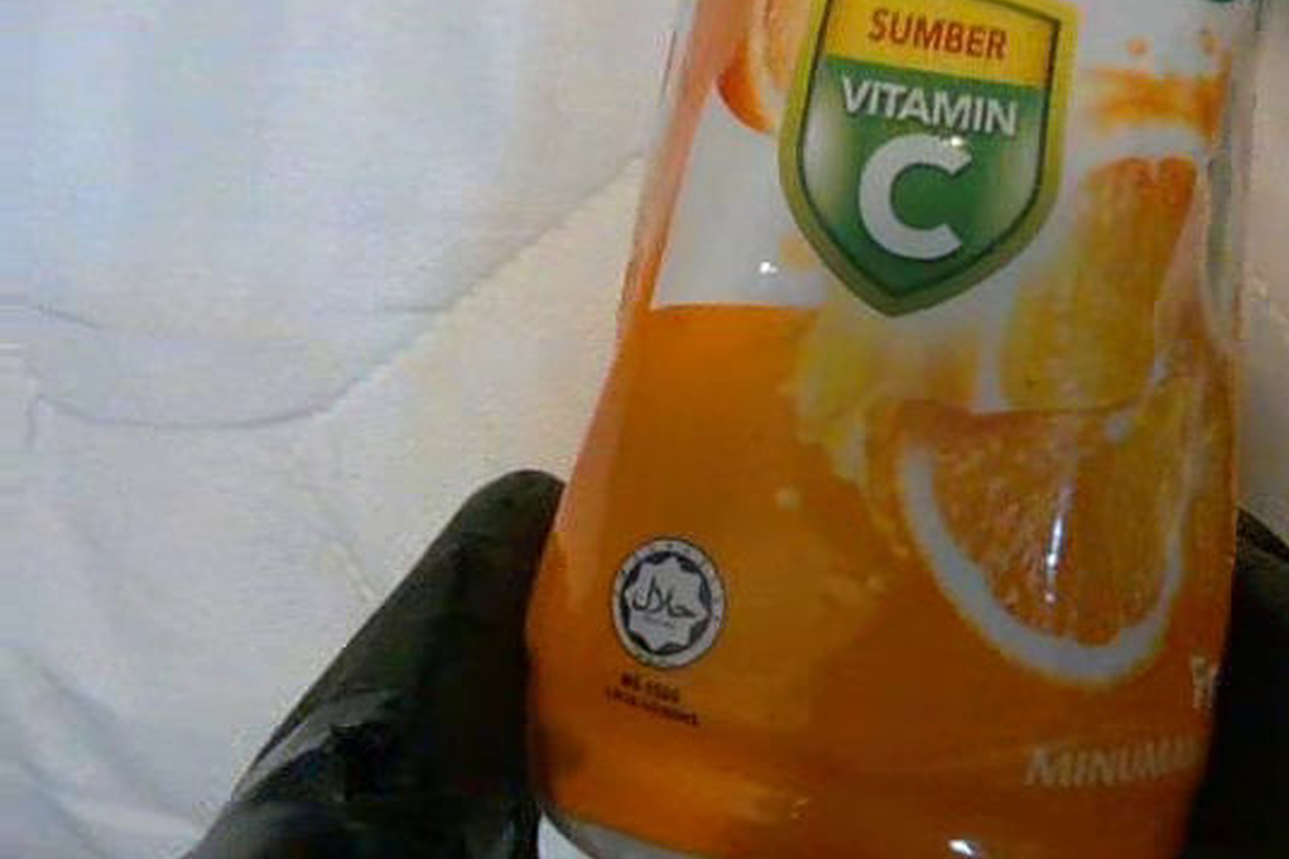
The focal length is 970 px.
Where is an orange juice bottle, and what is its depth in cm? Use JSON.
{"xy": [878, 617], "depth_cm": 6.1}
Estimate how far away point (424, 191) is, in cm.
12.0
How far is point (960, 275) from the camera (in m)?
0.062
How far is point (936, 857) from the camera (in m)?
0.061
